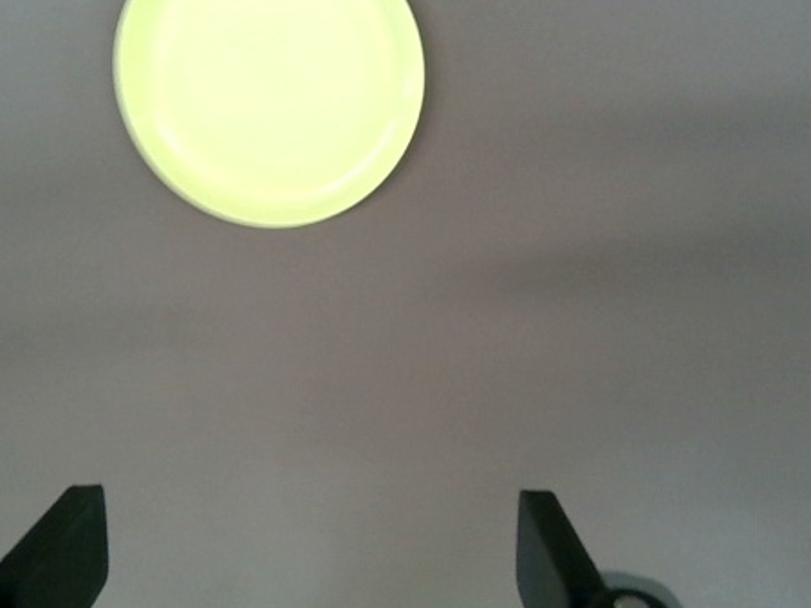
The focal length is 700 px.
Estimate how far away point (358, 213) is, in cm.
46.7
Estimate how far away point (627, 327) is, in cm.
49.1
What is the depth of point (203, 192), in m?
0.45
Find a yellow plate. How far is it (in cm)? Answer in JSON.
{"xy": [271, 65], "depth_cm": 43.2}
